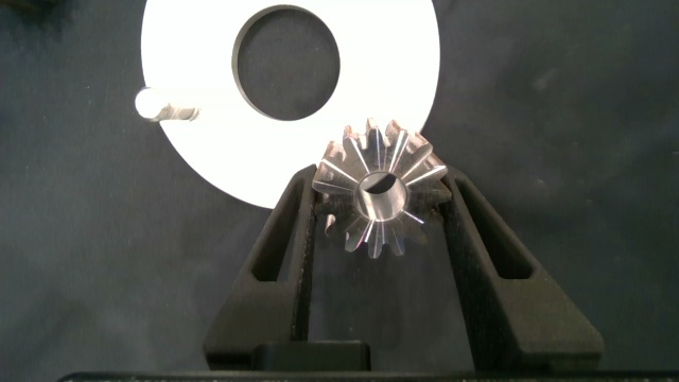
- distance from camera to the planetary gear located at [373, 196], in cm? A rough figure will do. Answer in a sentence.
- The planetary gear located at [373, 196] is at a depth of 11 centimeters.
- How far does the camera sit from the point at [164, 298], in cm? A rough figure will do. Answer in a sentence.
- Looking through the camera, the point at [164, 298] is about 20 centimeters away.
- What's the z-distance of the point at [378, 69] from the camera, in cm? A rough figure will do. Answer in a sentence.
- In this image, the depth of the point at [378, 69] is roughly 16 centimeters.
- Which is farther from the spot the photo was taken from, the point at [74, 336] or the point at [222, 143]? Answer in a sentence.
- Checking the point at [74, 336] against the point at [222, 143], the farther from the camera turns out to be the point at [74, 336].
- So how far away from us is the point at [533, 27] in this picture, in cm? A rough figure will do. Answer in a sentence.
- The point at [533, 27] sits 15 centimeters from the camera.
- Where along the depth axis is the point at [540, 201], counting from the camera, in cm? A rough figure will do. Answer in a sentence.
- The camera sees the point at [540, 201] at a depth of 17 centimeters.
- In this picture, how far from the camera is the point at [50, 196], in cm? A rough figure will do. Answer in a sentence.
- The range from the camera to the point at [50, 196] is 19 centimeters.
